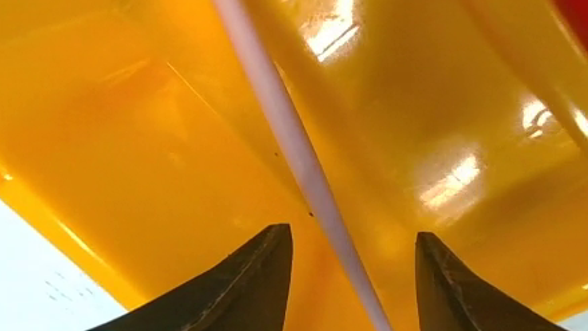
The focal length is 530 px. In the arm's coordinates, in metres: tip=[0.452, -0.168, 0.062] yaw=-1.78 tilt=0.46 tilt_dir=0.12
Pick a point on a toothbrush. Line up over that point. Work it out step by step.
Toothbrush: at (271, 94)
Spot straight below the gripper: (374, 176)
Offset right in the picture ≈ -0.027 m
Offset up in the picture ≈ 0.035 m
Picture right, in the arm's axes = (cos(yaw), sin(yaw)) = (cos(-1.78), sin(-1.78)) = (-0.208, -0.978)
Picture up, in the arm's axes = (-sin(yaw), cos(yaw)) = (0.978, -0.208)
Move = offset right * picture right + offset up * picture up = -0.027 * (-0.208, -0.978) + 0.035 * (0.978, -0.208) = (0.040, 0.019) m
Target = tip + move = (0.452, -0.168) + (0.040, 0.019) = (0.492, -0.149) m
Length of the move = sqrt(0.040^2 + 0.019^2) = 0.044 m
Lined up to begin with (within 0.02 m)? 0.044 >= 0.02, so no
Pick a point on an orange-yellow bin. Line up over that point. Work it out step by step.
Orange-yellow bin: at (143, 122)
Spot straight below the gripper: (374, 176)
Offset right in the picture ≈ -0.068 m
Offset up in the picture ≈ 0.025 m
Picture right, in the arm's axes = (cos(yaw), sin(yaw)) = (cos(-1.78), sin(-1.78)) = (-0.208, -0.978)
Picture up, in the arm's axes = (-sin(yaw), cos(yaw)) = (0.978, -0.208)
Move = offset right * picture right + offset up * picture up = -0.068 * (-0.208, -0.978) + 0.025 * (0.978, -0.208) = (0.039, 0.061) m
Target = tip + move = (0.452, -0.168) + (0.039, 0.061) = (0.491, -0.107) m
Length of the move = sqrt(0.039^2 + 0.061^2) = 0.072 m
Lined up to begin with (within 0.02 m)? 0.072 >= 0.02, so no
